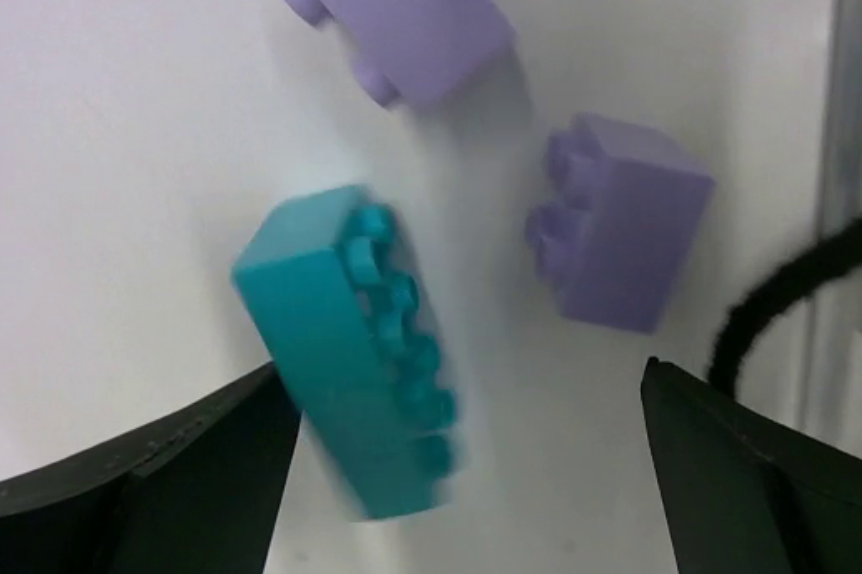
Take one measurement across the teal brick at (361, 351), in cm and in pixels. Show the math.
Actual size ≈ 6.9 cm
Edge pixels: (291, 200), (433, 505)
Apparent size = sqrt((433 - 291)^2 + (505 - 200)^2) = 336 px
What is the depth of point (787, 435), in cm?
9.7
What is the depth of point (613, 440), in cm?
17.4
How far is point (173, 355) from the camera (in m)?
0.150
